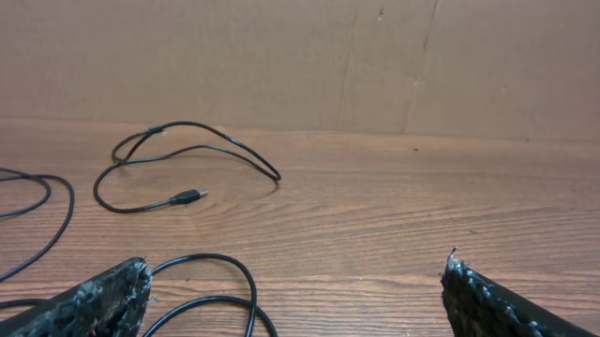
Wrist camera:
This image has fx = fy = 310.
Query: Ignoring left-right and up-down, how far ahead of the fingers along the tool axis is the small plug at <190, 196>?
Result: ~26.5 cm.
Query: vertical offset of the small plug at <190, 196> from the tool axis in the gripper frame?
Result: Down by 13.1 cm.
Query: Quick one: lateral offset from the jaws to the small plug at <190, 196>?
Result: Left by 14.1 cm.
